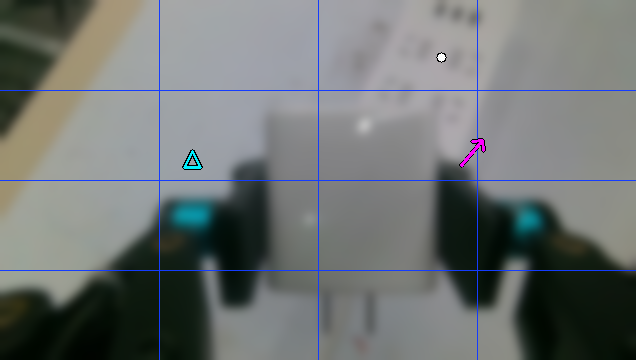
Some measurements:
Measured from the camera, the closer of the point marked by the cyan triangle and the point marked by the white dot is the point marked by the white dot.
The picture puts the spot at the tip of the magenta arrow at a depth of 0.261 meters.
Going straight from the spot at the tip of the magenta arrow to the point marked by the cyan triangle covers 0.251 meters.
